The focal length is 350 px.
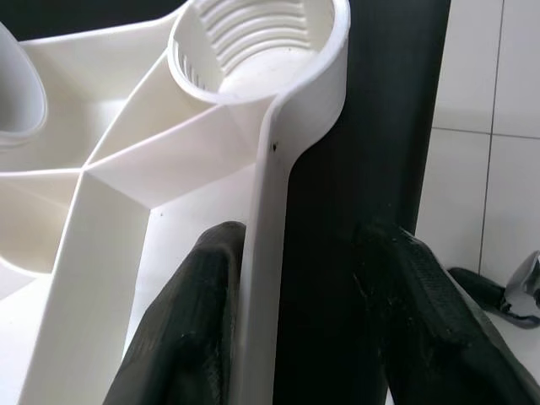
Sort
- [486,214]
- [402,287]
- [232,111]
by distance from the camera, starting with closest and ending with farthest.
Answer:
[402,287] → [232,111] → [486,214]

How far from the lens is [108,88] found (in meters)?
0.152

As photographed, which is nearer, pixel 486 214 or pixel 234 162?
pixel 234 162

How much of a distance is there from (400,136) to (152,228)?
0.100 m

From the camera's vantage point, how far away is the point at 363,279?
0.283 ft

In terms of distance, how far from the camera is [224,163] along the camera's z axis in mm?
124

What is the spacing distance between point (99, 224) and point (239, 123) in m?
0.058

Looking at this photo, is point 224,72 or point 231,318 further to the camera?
point 224,72

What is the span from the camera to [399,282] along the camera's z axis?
0.221 feet

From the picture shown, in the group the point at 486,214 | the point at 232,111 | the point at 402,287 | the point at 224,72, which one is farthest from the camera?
the point at 486,214

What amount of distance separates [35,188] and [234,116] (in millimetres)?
77

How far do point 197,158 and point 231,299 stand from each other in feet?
0.201

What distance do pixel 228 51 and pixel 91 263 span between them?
0.317 ft

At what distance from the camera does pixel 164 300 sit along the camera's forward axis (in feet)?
0.213

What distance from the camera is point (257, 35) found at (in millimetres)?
139

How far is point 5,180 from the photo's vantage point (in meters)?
0.115

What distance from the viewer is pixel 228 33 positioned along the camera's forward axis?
0.137 meters

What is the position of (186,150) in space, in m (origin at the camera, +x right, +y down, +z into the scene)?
(-0.029, -0.017, 0.113)

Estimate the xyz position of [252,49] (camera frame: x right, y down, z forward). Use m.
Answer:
(-0.009, -0.064, 0.143)

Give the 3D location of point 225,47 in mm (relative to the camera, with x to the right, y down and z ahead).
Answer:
(-20, -64, 141)

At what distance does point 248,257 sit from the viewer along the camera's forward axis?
0.260ft

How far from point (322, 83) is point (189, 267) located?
0.211 ft

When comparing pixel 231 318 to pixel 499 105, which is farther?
pixel 499 105
